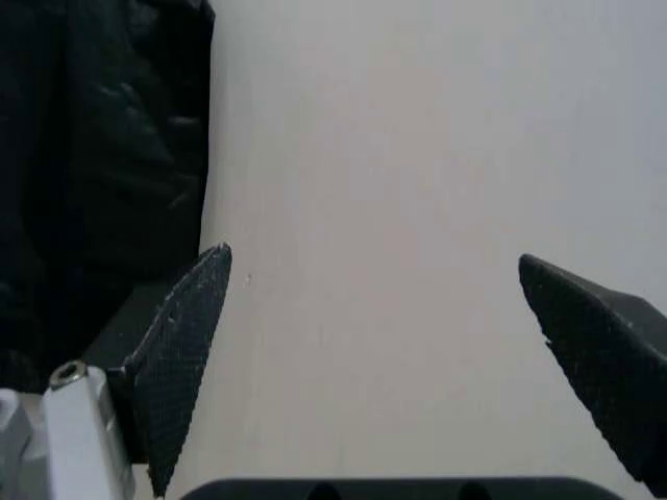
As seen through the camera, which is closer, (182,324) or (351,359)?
(182,324)

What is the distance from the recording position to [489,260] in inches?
16.77

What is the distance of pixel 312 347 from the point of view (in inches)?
16.24

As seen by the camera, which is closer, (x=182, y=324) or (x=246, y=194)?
(x=182, y=324)

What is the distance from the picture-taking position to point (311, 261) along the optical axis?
1.325 ft

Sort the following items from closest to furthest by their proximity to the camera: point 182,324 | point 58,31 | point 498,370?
1. point 182,324
2. point 58,31
3. point 498,370

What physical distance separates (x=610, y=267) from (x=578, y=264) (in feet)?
0.151

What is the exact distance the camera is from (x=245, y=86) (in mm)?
381

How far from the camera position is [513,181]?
420 millimetres

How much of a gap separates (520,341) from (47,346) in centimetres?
56.9

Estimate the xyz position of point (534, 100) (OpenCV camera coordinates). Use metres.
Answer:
(0.251, -0.140, 0.413)

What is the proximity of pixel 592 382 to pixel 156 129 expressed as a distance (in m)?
0.374

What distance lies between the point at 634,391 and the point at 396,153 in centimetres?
34.6

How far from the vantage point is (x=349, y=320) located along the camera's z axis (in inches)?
16.32

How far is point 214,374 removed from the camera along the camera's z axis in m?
0.404

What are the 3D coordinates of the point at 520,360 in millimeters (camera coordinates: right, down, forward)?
(251, 108, 442)

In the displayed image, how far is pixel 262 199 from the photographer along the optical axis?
392 mm

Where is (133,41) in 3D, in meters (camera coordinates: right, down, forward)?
(-0.196, -0.158, 0.335)

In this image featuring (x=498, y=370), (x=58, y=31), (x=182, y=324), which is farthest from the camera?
(x=498, y=370)

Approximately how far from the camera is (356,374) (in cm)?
42.1

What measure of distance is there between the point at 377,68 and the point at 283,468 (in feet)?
1.253

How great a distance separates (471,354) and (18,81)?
54.6cm
